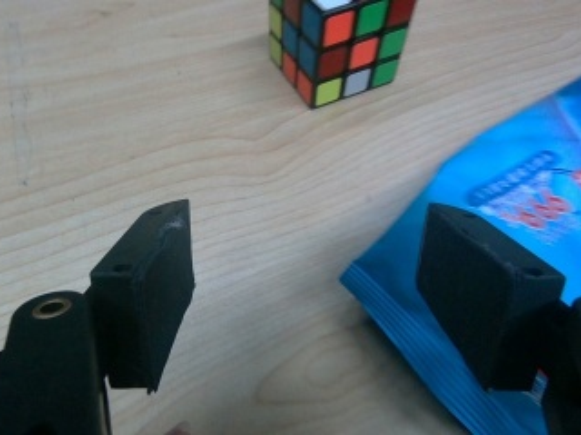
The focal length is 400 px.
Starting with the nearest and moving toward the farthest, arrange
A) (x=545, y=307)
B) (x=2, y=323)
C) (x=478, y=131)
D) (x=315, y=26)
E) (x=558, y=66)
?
(x=545, y=307) → (x=2, y=323) → (x=315, y=26) → (x=478, y=131) → (x=558, y=66)

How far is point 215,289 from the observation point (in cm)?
16.4

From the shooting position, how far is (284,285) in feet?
0.545

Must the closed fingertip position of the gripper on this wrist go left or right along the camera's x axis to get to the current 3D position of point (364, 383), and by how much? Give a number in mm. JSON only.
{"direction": "right", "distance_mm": 23}

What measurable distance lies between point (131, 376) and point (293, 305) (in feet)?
0.308

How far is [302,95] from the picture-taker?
0.736 ft

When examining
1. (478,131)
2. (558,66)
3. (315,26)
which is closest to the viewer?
(315,26)

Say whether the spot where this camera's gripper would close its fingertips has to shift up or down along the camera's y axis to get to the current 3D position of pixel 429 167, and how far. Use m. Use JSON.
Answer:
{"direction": "up", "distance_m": 0.033}

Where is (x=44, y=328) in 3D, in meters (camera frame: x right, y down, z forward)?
(-0.040, 0.018, 0.061)

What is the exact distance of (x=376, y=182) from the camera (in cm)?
19.7

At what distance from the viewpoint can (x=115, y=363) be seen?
72mm

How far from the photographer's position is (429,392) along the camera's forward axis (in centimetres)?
14.5

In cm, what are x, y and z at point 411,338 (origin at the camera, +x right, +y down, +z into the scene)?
(4.0, 4.0, 13.2)

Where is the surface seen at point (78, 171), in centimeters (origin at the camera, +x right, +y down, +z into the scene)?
(-10.9, -2.4, 19.6)

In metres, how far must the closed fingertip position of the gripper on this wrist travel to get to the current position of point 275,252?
0.062

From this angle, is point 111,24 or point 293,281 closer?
point 293,281

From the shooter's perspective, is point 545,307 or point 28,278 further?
point 28,278

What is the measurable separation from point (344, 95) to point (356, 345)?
139 millimetres

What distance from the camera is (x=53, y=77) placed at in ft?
0.772

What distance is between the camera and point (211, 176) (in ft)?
0.643

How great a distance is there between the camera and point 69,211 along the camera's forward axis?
0.183m

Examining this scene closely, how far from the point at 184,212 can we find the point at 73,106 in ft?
0.559

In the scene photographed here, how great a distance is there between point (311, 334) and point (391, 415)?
0.040 m

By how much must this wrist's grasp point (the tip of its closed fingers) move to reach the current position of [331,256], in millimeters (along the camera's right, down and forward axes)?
(14, 9, 60)

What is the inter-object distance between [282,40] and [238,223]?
0.361 ft

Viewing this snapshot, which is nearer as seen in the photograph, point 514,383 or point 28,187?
point 514,383

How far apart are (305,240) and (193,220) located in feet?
0.174
